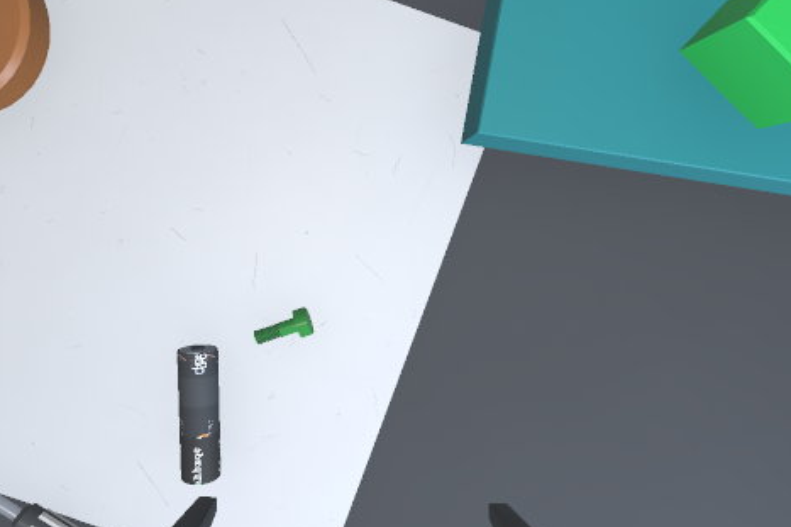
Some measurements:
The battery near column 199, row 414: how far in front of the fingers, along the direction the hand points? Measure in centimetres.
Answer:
11.2 centimetres
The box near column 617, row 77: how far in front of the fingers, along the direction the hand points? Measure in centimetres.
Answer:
9.0 centimetres
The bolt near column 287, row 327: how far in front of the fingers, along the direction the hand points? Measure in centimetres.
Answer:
11.9 centimetres
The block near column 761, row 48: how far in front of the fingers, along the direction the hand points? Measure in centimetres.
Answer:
5.5 centimetres
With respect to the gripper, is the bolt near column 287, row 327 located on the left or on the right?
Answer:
left
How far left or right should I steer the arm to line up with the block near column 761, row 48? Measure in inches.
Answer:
right 6.2 inches
